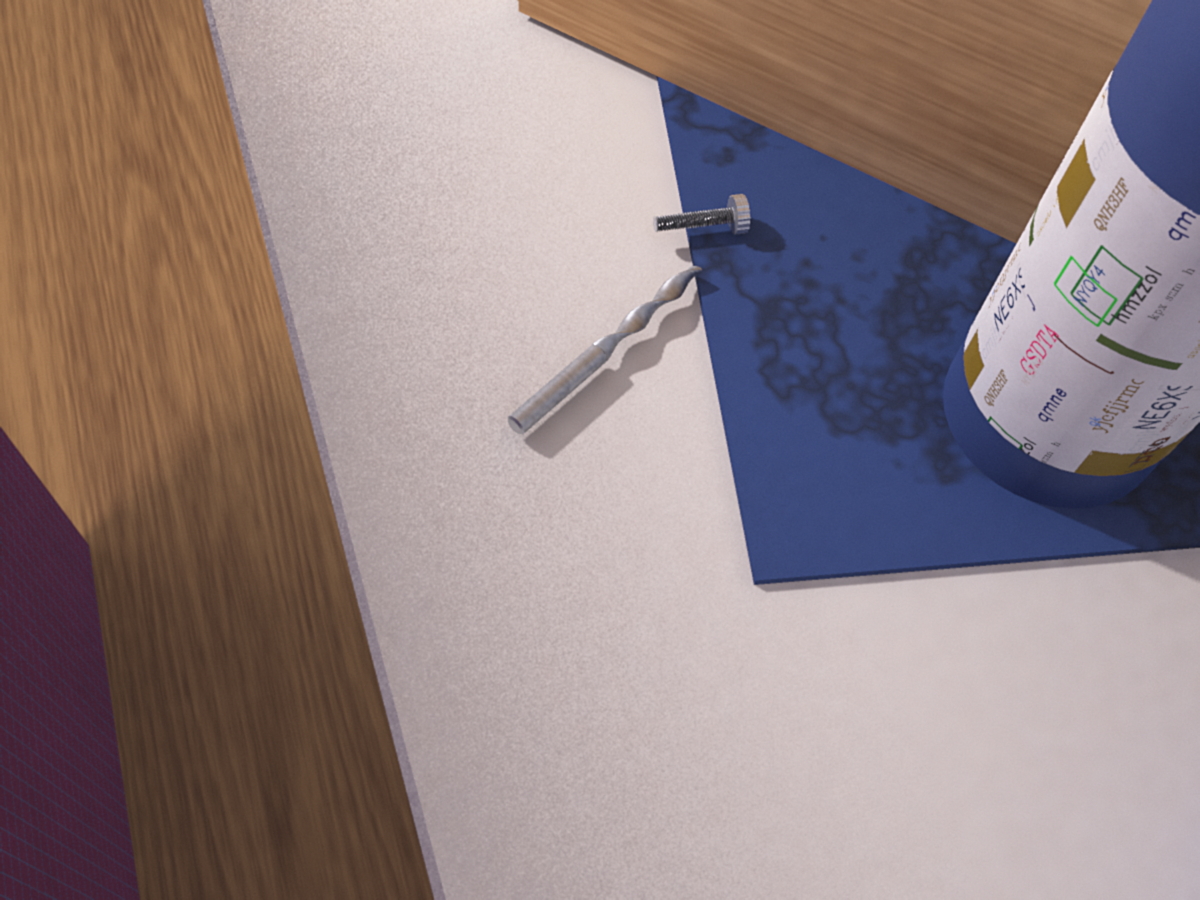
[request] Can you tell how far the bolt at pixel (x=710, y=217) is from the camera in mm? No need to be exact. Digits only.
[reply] 287
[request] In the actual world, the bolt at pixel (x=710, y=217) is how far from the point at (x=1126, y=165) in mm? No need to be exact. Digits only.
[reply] 114
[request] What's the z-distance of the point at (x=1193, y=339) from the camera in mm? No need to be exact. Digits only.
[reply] 204
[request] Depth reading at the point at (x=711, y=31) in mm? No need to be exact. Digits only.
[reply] 297
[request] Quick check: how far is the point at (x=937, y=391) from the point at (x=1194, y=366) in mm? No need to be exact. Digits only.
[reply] 68
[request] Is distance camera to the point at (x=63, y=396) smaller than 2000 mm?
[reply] Yes
